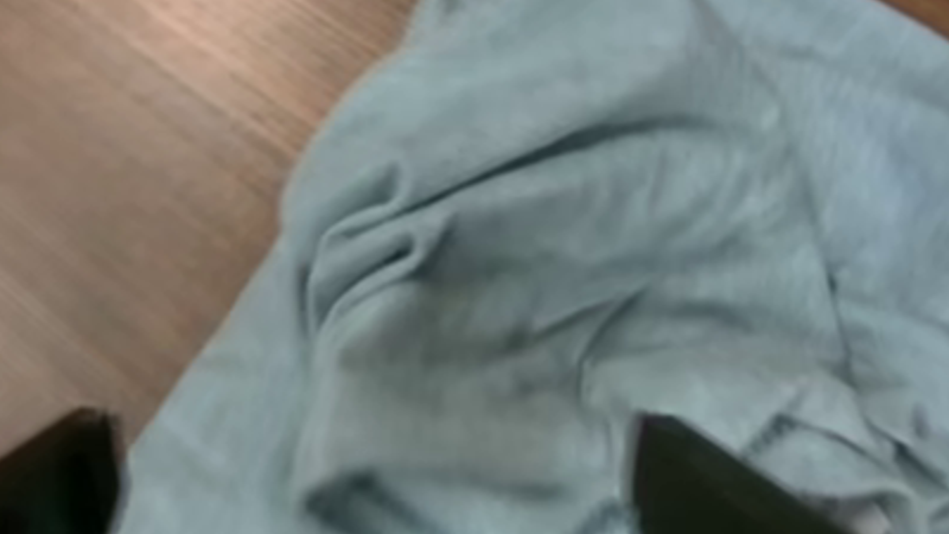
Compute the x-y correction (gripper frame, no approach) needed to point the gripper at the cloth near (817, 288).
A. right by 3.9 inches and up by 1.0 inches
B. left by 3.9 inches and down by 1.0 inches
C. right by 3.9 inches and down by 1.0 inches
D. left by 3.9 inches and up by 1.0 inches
C

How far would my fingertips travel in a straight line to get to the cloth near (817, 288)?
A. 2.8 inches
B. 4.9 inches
B

